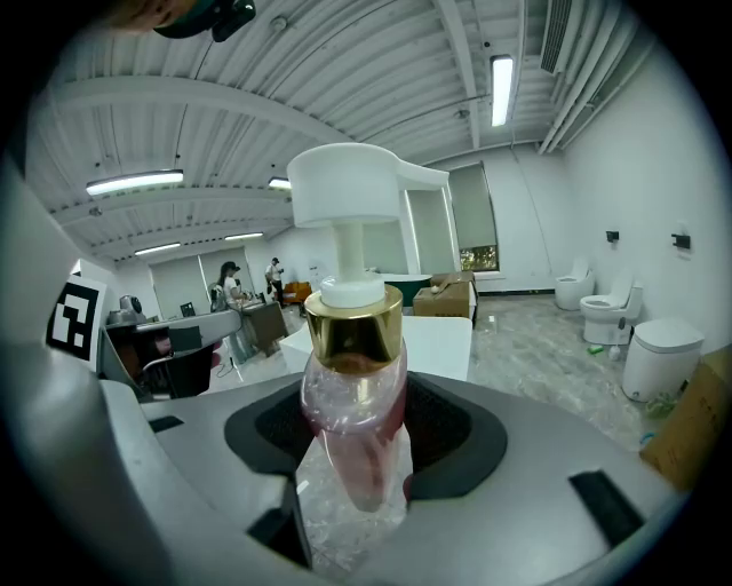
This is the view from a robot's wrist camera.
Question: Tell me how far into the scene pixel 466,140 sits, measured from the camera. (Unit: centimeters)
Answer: 208.4 cm

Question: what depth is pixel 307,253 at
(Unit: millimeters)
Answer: 5218 mm

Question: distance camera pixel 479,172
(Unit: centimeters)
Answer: 242.5 cm

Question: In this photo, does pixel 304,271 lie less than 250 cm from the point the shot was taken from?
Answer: nope

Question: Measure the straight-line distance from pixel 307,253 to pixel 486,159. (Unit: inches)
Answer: 201.0 in

